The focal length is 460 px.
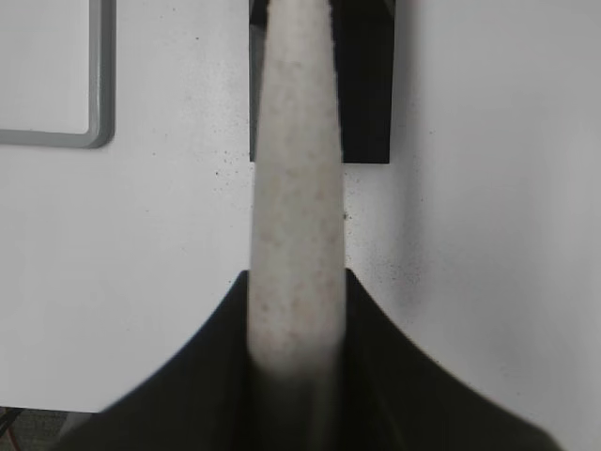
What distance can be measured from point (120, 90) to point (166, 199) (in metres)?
0.07

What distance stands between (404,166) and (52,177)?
0.673 feet

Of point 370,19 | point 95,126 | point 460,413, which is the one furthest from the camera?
point 95,126

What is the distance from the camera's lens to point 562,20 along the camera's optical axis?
241 mm

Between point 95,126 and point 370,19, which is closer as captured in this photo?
point 370,19

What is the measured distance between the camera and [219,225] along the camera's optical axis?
0.27 meters

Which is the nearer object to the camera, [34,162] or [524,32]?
[524,32]

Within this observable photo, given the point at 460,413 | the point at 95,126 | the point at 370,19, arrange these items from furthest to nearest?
the point at 95,126 > the point at 370,19 > the point at 460,413

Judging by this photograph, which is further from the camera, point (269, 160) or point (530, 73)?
point (530, 73)

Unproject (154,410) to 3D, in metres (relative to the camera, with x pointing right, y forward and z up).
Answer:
(-0.020, 0.064, -0.028)

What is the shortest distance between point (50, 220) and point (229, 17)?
0.522ft

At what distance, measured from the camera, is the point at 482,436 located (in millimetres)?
56

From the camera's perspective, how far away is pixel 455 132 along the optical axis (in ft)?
0.83

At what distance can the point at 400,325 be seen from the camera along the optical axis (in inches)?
10.68

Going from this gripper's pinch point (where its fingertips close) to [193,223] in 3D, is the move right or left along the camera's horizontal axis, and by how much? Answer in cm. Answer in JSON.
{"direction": "left", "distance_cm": 6.3}

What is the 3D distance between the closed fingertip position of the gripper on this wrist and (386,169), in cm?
15.4

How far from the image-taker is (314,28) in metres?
0.08

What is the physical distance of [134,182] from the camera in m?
0.27

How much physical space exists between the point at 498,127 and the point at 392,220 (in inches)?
2.98

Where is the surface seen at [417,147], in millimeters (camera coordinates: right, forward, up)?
(64, 256, 33)

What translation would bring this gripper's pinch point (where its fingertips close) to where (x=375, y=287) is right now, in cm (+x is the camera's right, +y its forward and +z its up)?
(4.4, 14.8, -2.1)

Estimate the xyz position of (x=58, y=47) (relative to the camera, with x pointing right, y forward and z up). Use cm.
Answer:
(-13.5, 25.8, 8.9)

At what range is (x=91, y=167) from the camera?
0.891ft

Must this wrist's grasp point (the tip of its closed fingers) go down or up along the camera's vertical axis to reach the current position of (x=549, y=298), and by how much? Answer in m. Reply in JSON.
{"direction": "down", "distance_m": 0.026}

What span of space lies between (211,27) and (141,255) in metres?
0.14

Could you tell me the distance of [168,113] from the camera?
0.26 metres

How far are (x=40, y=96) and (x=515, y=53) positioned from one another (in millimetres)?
261
